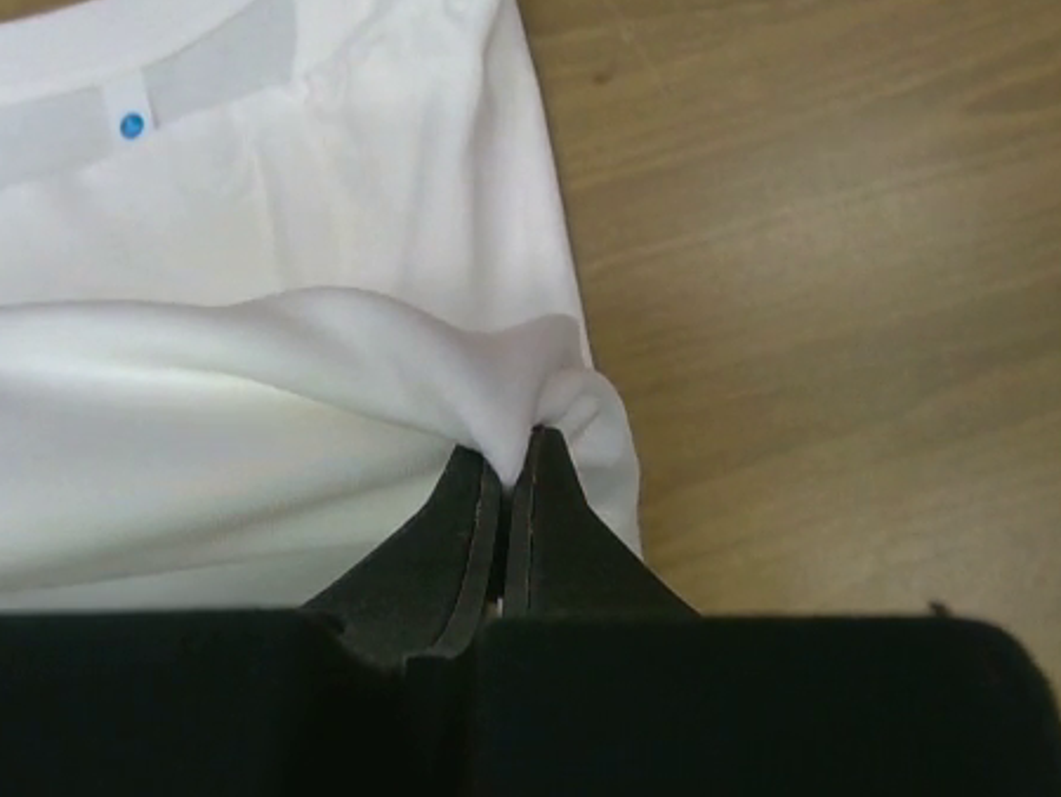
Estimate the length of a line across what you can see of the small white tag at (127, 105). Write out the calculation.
Physical span ~ 2.0 cm
Opposite edges: (119, 78), (136, 137)
Span in pixels = sqrt((136 - 119)**2 + (137 - 78)**2) = 61 px
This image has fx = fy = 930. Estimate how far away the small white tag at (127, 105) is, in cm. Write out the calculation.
Depth = focal length * physical span / span in pixels = 930 * 2.0 / 61 = 30.5 cm
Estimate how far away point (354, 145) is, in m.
0.297
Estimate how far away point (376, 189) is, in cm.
29.3
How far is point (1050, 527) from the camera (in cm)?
27.8
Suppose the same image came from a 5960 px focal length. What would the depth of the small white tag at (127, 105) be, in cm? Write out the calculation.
Depth = focal length * physical span / span in pixels = 5960 * 2.0 / 61 = 195.4 cm
